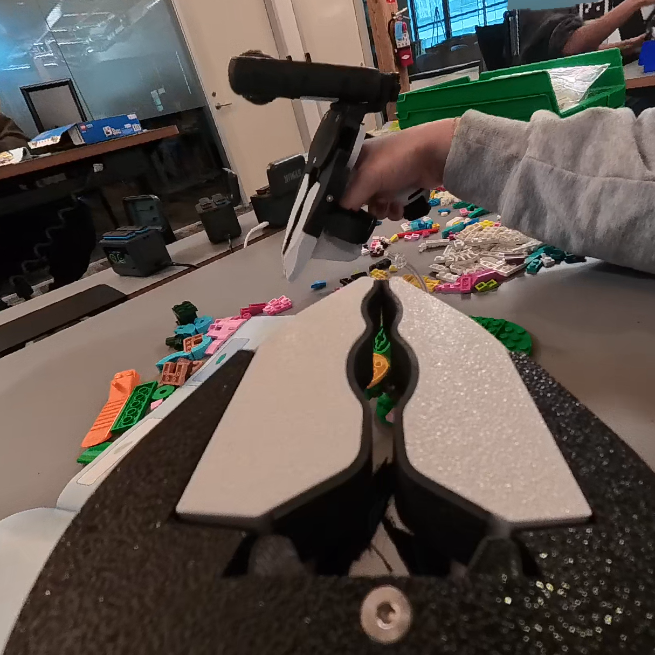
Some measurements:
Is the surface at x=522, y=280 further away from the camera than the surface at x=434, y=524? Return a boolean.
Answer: true
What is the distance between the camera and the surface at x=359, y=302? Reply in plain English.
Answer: 11.1 cm from the camera.
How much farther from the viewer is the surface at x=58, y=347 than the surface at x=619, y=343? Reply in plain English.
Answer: Around 21.8 cm deeper.
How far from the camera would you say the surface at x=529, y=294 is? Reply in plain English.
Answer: That's 31.0 cm.
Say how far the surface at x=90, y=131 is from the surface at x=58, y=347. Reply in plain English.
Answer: Somewhere around 160.5 cm.
